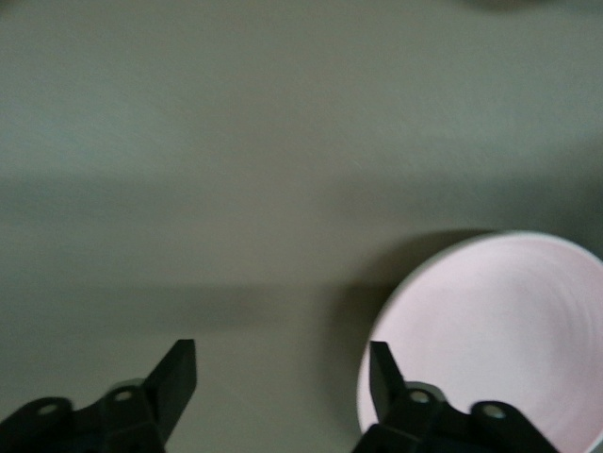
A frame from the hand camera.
closer to camera: the point at (582, 101) or the point at (405, 398)?
=> the point at (405, 398)
I want to know how far the point at (183, 249) is from the camera. [meters]
=> about 0.251 metres
Roughly how far is the point at (183, 249) from the point at (400, 65) in the actual scene, in meters?
=> about 0.191 metres
Is the point at (400, 65) in excess of 0.096 metres from the lens?
=> yes
Please report the distance between the lens and the point at (27, 78). [meters]
=> about 0.227 metres
